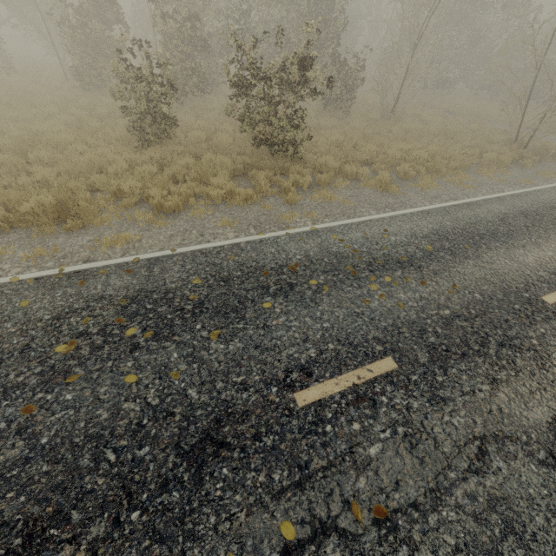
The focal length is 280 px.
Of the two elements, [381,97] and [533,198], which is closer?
[533,198]

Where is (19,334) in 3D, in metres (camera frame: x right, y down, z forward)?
(-3.53, 0.77, 3.80)

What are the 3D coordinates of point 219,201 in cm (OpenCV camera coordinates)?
(-155, -204, 737)

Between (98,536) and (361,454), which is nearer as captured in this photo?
(98,536)

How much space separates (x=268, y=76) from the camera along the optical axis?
25.8ft

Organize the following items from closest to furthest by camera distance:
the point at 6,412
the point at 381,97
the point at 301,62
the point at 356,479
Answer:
the point at 356,479, the point at 6,412, the point at 301,62, the point at 381,97

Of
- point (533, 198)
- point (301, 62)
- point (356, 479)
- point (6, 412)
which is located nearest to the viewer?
point (356, 479)

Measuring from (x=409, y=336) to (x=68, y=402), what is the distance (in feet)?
14.8

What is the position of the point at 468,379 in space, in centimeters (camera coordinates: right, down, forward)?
(255, 135, 371)

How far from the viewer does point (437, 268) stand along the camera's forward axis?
18.1 feet

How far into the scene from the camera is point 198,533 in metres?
2.41

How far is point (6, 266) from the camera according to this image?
5090mm

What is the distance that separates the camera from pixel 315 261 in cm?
549

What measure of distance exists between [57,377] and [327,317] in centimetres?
363

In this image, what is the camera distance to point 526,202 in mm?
8406

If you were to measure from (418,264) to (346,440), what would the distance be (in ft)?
12.7

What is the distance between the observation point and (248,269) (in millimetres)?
5164

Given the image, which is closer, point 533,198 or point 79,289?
point 79,289

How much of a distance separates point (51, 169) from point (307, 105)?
50.3 ft

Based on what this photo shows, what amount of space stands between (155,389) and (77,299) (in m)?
2.21

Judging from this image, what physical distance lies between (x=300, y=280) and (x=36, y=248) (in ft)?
16.5

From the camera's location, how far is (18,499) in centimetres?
248

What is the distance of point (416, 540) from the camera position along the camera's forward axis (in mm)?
2482
